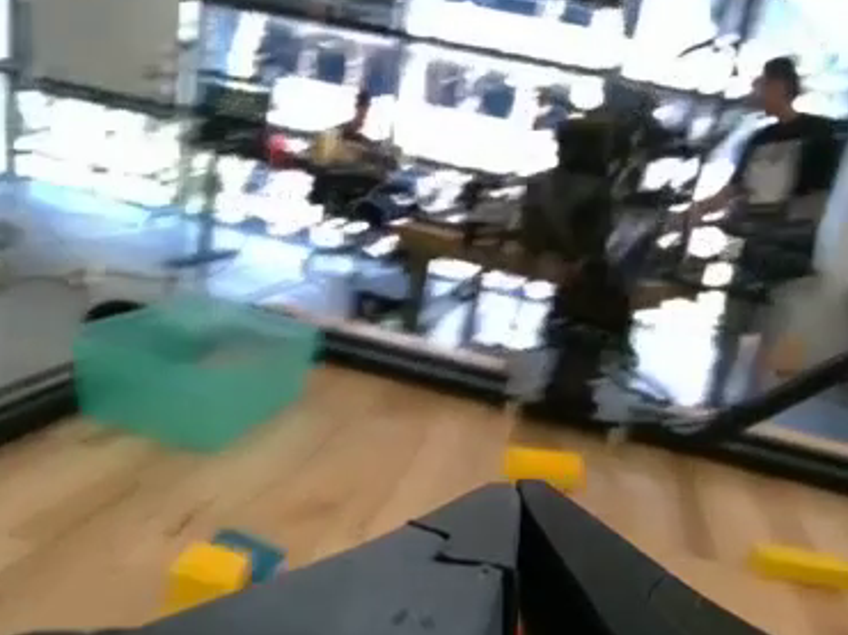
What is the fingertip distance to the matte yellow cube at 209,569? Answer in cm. ~29.0 centimetres
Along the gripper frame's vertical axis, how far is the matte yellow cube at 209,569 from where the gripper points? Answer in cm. 15.2 centimetres down
